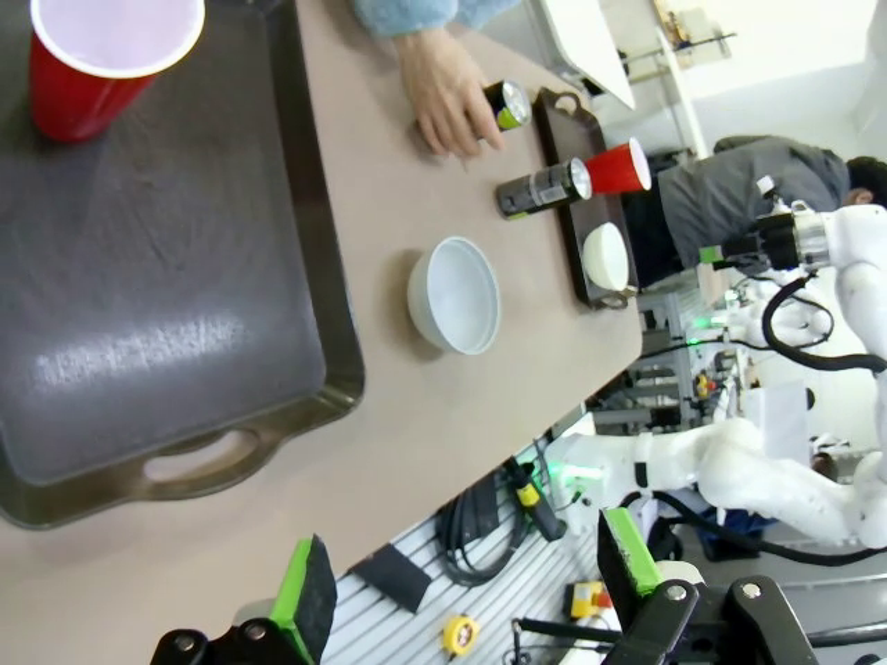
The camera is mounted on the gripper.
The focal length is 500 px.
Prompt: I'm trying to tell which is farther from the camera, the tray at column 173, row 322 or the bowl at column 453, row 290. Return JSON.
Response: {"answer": "bowl"}

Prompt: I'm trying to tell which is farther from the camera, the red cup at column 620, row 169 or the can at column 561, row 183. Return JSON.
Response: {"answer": "red cup"}

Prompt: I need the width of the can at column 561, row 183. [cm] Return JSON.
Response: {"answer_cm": 5}

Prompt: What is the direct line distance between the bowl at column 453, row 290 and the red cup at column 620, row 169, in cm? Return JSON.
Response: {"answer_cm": 45}

